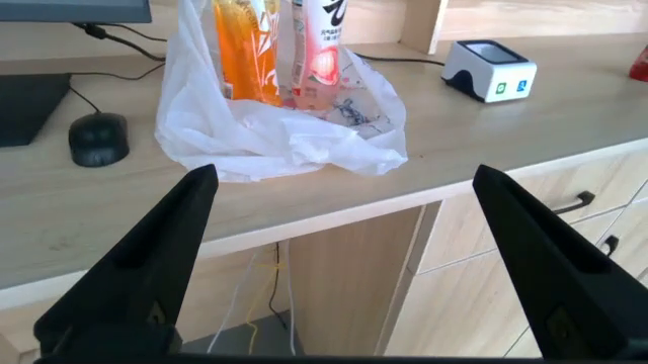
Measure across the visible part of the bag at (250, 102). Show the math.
Physical span ≈ 28.5 cm
Edges: (164, 73), (406, 156)
Span in pixels = √((406 - 164)² + (156 - 73)²) = 256 px
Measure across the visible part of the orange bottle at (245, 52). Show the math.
Physical span ≈ 5.9 cm
Edges: (221, 53), (275, 52)
Span in pixels = √((275 - 221)² + (53 - 52)²) = 54 px
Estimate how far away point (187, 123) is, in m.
0.335
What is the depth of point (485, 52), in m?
0.525
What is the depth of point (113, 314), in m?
0.069
